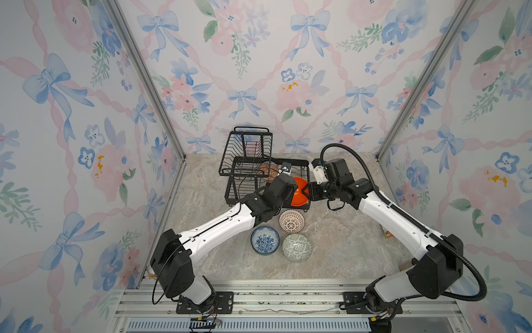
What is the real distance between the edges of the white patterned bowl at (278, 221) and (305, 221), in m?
0.119
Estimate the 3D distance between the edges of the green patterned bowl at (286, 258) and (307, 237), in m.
0.121
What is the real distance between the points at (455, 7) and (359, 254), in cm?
97.4
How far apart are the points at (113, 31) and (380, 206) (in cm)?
103.6
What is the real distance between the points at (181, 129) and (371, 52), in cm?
97.1
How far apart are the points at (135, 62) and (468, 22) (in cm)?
123.4
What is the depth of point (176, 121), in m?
1.081
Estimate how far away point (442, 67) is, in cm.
82.8
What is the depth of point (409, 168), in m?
1.024
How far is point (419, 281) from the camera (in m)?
0.457
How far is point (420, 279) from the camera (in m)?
0.451
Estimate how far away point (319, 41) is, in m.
0.813
